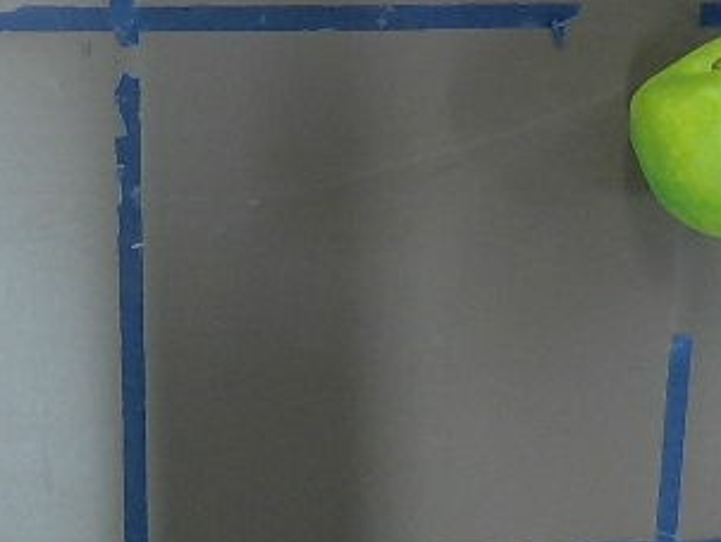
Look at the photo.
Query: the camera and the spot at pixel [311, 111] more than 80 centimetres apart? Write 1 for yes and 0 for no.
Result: 0
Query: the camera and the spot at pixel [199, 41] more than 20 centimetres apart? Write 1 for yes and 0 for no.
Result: 1
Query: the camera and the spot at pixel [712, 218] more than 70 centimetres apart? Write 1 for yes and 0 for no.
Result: 0
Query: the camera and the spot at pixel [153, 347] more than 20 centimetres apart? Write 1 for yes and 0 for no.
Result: 1
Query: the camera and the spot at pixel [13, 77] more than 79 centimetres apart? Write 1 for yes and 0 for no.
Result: 0
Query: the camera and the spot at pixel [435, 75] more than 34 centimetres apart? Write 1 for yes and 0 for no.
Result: 1
